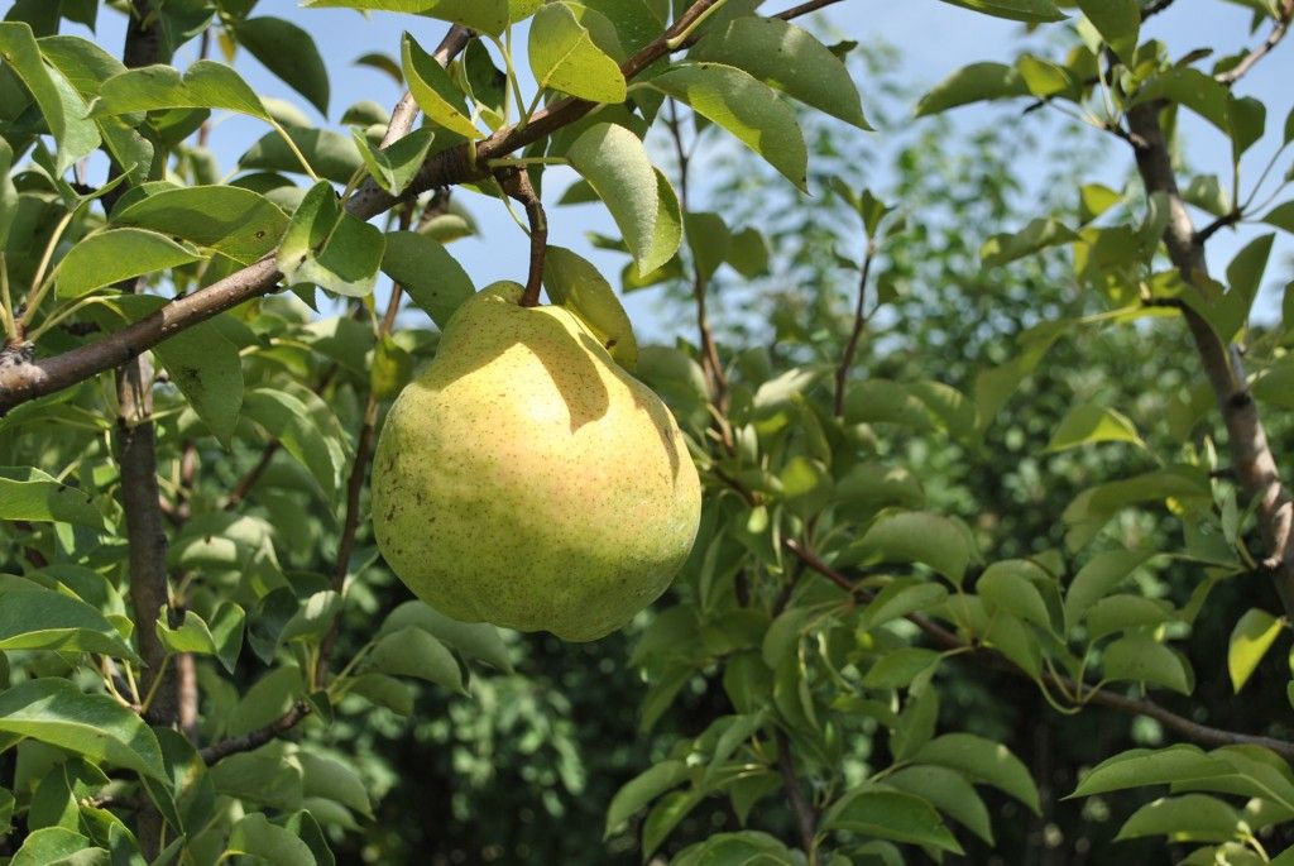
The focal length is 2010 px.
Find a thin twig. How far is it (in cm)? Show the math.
Position in the image: (856, 330)
Endpoints: (837, 416), (872, 239)
Apparent span = sqrt((872 - 837)**2 + (416 - 239)**2) = 180 px
Actual span ~ 7.2 cm
Depth = focal length * actual span / apparent span = 2010 * 7.2 / 180 = 80.4 cm
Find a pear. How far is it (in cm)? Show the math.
Position in the image: (531, 477)
Endpoints: (445, 326), (622, 625)
Apparent span = sqrt((622 - 445)**2 + (625 - 326)**2) = 347 px
Actual span ~ 8.8 cm
Depth = focal length * actual span / apparent span = 2010 * 8.8 / 347 = 51.0 cm
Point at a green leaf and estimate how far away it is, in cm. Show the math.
Position in the image: (786, 63)
Endpoints: (712, 30), (871, 127)
Apparent span = sqrt((871 - 712)**2 + (127 - 30)**2) = 186 px
Actual span ~ 4.8 cm
Depth = focal length * actual span / apparent span = 2010 * 4.8 / 186 = 51.9 cm
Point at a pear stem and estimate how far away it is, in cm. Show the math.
Position in the image: (537, 226)
Endpoints: (518, 166), (538, 305)
Apparent span = sqrt((538 - 518)**2 + (305 - 166)**2) = 140 px
Actual span ~ 3.8 cm
Depth = focal length * actual span / apparent span = 2010 * 3.8 / 140 = 54.6 cm
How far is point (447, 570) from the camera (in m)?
0.509
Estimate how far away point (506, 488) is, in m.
0.496
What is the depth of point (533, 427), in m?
0.503
